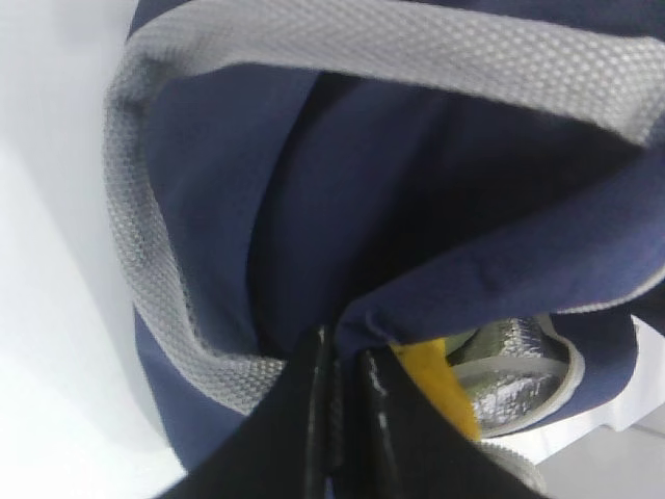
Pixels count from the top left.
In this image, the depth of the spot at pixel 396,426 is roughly 78 mm.
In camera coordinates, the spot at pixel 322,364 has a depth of 97 mm.
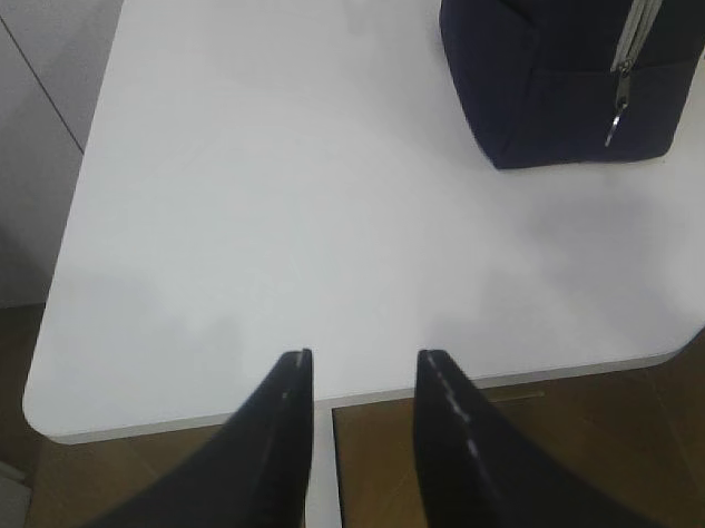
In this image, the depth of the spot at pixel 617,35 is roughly 326 mm.
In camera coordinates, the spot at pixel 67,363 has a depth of 355 mm.
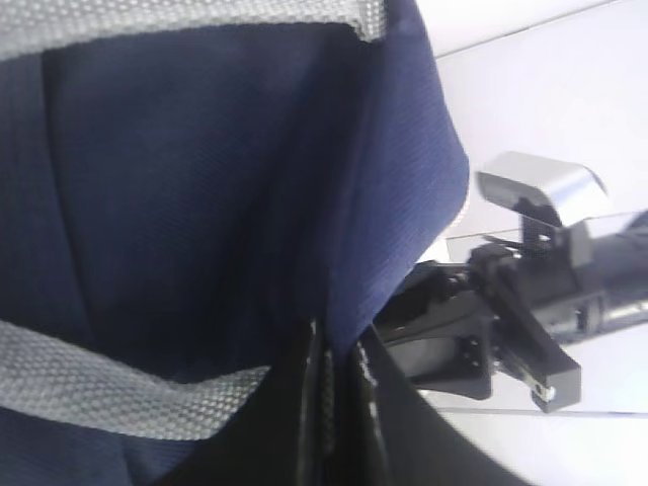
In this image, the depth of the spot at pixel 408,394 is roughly 84 mm.
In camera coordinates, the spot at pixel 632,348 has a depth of 850 mm.
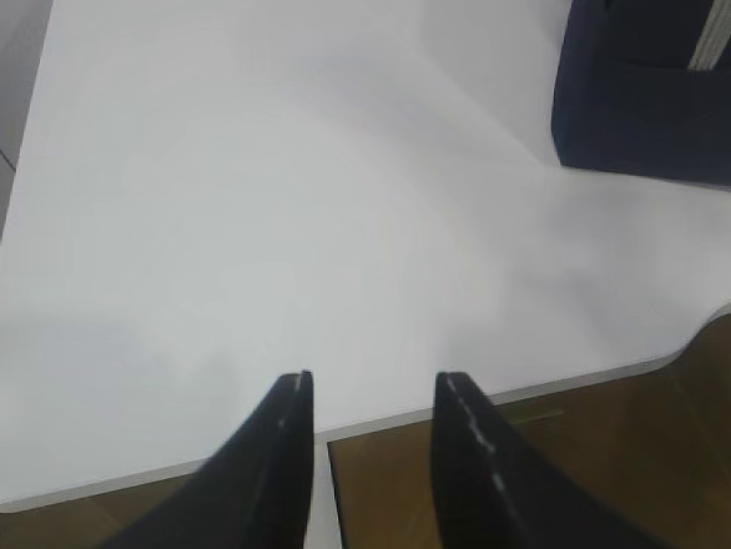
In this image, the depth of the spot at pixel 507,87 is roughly 485 mm.
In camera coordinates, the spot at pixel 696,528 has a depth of 987 mm.
